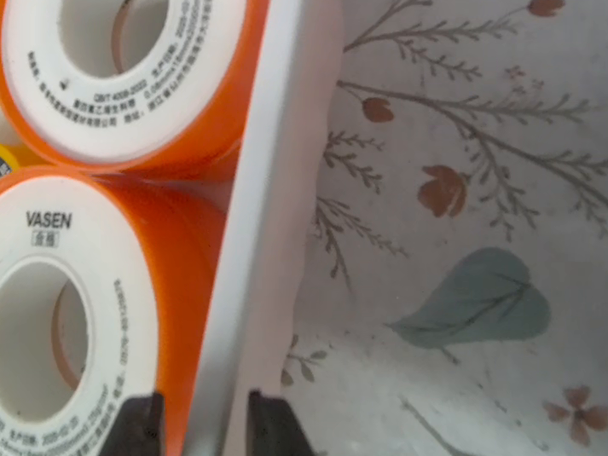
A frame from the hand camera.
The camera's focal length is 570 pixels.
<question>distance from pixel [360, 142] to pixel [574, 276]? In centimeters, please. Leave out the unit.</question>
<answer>5.4</answer>
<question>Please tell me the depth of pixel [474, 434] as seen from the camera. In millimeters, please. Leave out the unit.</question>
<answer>148</answer>
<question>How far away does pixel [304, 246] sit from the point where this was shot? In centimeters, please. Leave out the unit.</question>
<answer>15.8</answer>
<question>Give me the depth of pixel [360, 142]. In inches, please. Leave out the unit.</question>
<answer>6.1</answer>
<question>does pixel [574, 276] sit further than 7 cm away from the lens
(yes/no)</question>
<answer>Yes.</answer>
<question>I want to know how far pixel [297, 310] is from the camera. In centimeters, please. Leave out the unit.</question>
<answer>16.0</answer>
